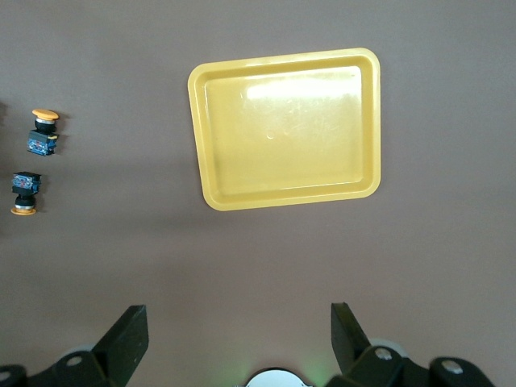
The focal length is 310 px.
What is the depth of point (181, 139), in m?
0.586
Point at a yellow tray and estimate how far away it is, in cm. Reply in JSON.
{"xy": [287, 124], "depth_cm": 58.1}
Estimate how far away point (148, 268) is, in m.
0.649
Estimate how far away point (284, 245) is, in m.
0.636
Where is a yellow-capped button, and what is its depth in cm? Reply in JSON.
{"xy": [45, 114], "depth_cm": 54.9}
